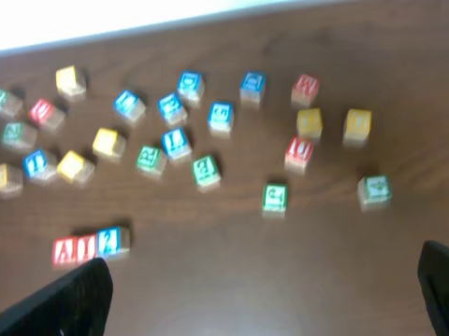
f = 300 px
[request] Suppose a bug flipped the camera feed horizontally. Would the block at (130, 106) then show up to the right or left of the cube at (205, 171)?
[reply] right
[request] Would a right-to-left scan of this photo reach the cube at (205, 171) before the block at (130, 106)?
[reply] yes
